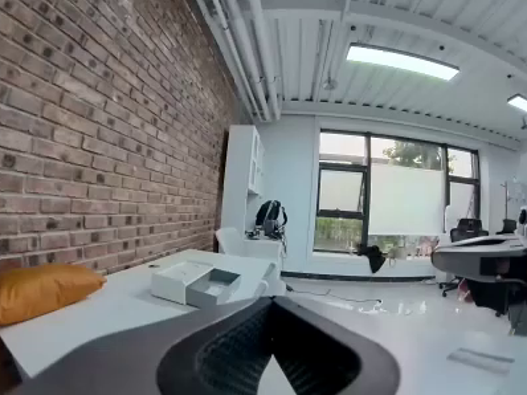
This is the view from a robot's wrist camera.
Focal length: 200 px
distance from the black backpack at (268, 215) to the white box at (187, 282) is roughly 162.8 cm
